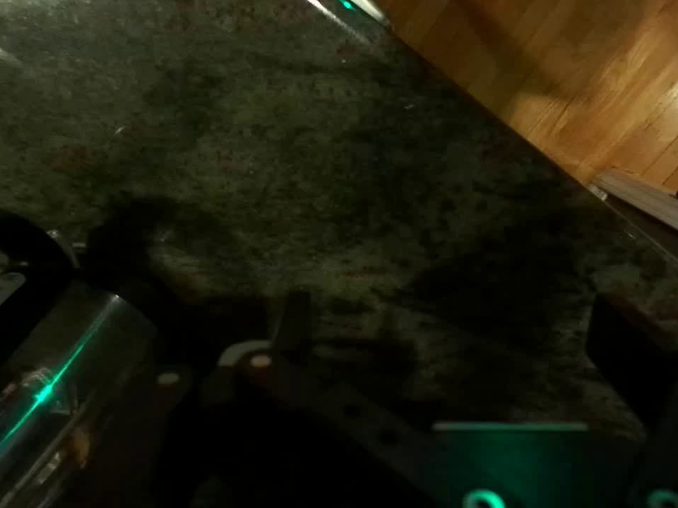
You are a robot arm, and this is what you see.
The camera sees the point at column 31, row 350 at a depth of 0.297 meters.
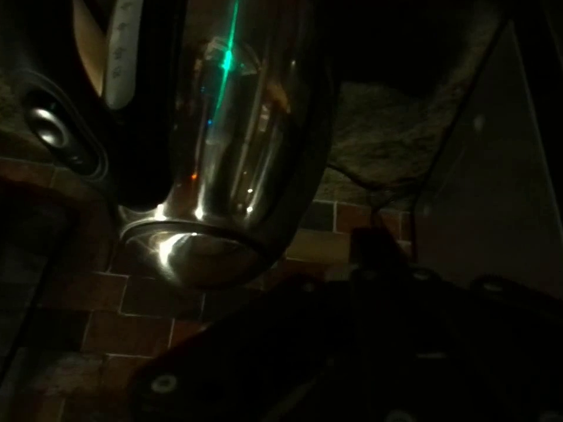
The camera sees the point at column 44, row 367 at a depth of 0.501 meters.
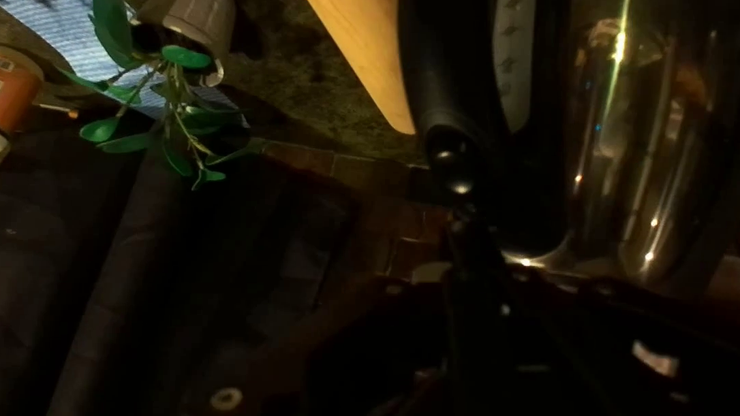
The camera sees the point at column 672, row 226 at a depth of 0.205 meters.
